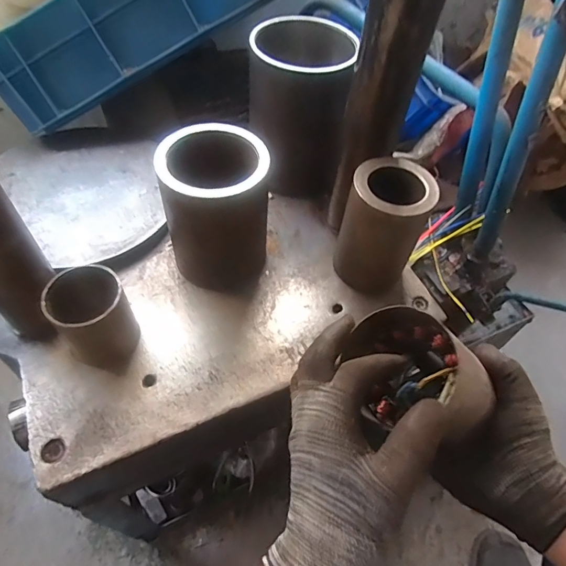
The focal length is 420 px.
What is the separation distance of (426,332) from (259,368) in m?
0.187

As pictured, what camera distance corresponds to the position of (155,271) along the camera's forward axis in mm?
513

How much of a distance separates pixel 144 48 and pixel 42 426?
1.601 feet

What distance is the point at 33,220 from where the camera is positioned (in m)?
0.517

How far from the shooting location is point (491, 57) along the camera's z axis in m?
0.489

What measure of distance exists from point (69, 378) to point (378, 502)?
0.333 metres

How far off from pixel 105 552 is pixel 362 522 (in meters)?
0.662

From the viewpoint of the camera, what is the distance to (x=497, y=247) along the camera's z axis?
26.98 inches

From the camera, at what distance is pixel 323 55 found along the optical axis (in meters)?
0.537

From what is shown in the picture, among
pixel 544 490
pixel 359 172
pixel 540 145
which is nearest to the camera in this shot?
pixel 544 490

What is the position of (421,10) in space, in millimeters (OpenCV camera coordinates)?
(116, -228, 351)

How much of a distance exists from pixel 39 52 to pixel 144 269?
312 millimetres

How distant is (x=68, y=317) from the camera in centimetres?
39.8

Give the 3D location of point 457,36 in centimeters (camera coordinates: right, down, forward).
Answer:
(50.3, -71.2, 121.0)

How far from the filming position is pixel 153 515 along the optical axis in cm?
71.8

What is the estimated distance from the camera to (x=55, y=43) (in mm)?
537

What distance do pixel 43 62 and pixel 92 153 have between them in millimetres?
122

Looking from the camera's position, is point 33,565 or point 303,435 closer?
point 303,435

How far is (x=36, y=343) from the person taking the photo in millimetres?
447

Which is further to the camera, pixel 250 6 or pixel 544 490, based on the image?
pixel 250 6

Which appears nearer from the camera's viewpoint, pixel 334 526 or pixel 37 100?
pixel 334 526

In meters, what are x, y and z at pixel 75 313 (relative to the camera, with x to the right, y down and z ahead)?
(-0.199, 0.029, 0.402)

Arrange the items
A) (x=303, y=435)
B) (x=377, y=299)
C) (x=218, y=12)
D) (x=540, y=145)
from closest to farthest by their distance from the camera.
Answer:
1. (x=303, y=435)
2. (x=377, y=299)
3. (x=218, y=12)
4. (x=540, y=145)
